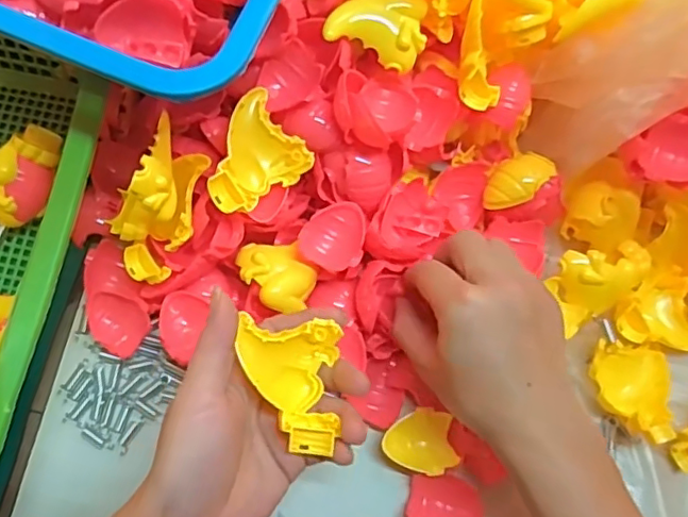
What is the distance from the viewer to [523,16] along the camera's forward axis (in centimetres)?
36.7

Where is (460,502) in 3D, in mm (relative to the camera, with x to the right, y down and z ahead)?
(71, 151, 382)

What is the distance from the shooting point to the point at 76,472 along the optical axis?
0.365 m

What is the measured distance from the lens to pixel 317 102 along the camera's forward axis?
375mm

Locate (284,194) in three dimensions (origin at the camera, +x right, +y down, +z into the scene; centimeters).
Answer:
(-3.8, -4.0, 37.6)

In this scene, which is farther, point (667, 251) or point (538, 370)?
point (667, 251)

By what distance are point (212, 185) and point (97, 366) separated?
0.476 feet

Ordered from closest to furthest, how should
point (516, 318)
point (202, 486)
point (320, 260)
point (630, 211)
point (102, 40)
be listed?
point (202, 486) < point (102, 40) < point (516, 318) < point (320, 260) < point (630, 211)

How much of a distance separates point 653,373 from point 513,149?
17.2 cm

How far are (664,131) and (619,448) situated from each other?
0.200m

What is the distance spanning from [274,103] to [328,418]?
0.190m

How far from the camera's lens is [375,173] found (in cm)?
38.5

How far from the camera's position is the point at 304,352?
1.069 ft

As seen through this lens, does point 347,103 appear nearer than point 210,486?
No

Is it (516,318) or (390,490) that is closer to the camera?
(516,318)

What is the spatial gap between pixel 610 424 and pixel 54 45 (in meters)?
0.397

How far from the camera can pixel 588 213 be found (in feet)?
1.326

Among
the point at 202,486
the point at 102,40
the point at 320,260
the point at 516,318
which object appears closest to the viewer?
the point at 202,486

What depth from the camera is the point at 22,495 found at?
36.1cm

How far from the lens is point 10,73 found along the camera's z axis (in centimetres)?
42.7

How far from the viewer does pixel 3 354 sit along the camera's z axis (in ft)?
0.973

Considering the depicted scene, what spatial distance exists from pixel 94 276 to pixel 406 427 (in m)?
0.225

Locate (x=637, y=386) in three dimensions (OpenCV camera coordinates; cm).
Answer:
(18.7, 8.4, 41.5)
